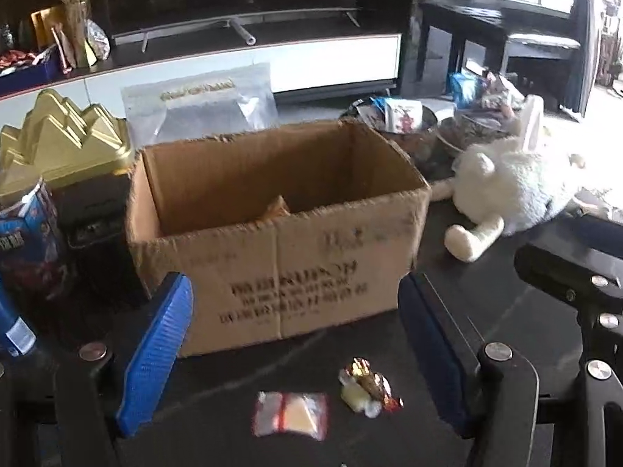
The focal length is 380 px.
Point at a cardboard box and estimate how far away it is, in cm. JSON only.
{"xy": [281, 248], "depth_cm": 26.7}
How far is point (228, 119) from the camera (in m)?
0.498
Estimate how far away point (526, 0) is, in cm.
147.3
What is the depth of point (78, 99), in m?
1.198
